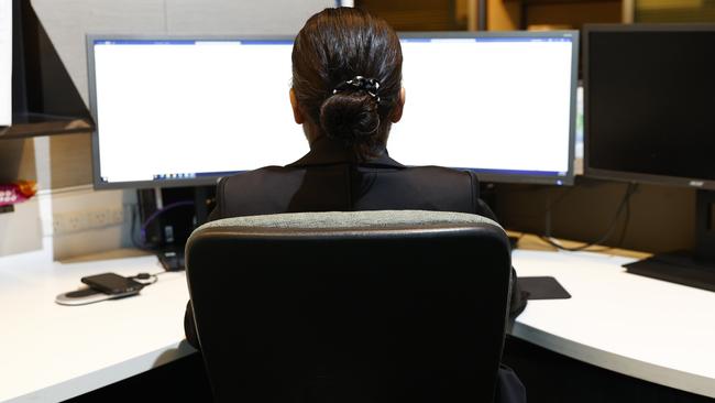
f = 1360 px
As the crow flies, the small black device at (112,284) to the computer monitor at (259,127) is 55 cm.
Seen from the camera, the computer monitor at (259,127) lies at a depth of 332 cm.
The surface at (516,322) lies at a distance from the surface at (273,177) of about 60 cm.
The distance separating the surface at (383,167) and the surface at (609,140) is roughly 83 cm.
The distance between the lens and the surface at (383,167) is 261 cm.
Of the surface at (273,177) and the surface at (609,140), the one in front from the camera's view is the surface at (273,177).
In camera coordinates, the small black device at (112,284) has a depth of 305 cm.
